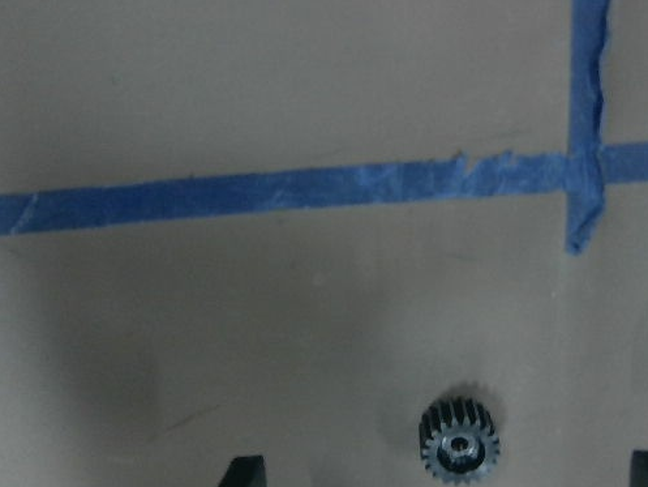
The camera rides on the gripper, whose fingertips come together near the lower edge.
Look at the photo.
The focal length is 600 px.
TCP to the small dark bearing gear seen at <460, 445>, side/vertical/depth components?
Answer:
The small dark bearing gear seen at <460, 445> is 5 mm to the right, 2 mm up and 9 mm forward.
